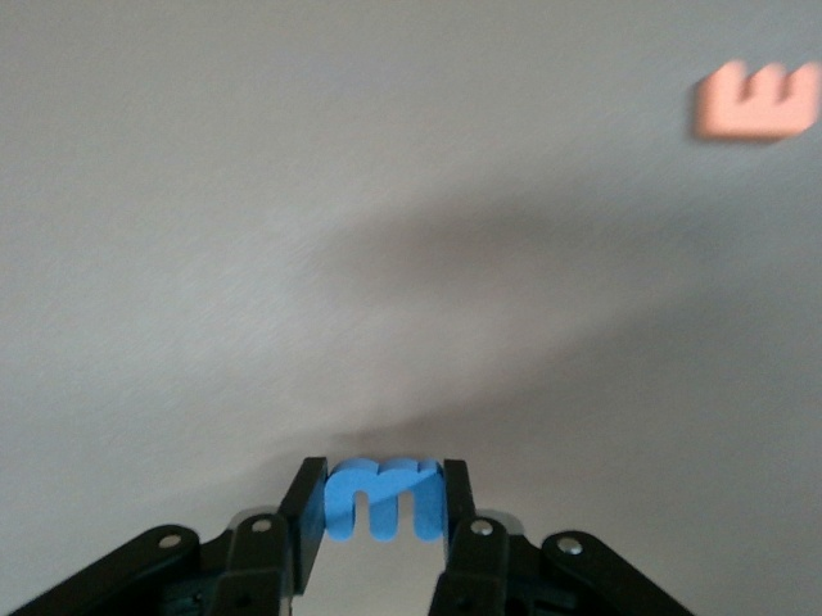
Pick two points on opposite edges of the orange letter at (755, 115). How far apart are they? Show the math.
Physical size ≈ 2.2 cm
Endpoints: (755, 141), (756, 71)
Size in pixels = √((756 − 755)² + (141 − 71)²) = 70 px
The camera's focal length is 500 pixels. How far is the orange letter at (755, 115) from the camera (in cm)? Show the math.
Distance = focal length × physical size ÷ size in pixels = 500 × 2.2 ÷ 70 = 15.7 cm
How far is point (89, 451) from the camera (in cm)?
18.0
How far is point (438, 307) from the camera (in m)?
0.17
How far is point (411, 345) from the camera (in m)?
0.17
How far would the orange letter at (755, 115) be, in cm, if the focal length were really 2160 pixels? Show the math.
Distance = focal length × physical size ÷ size in pixels = 2160 × 2.2 ÷ 70 = 67.9 cm
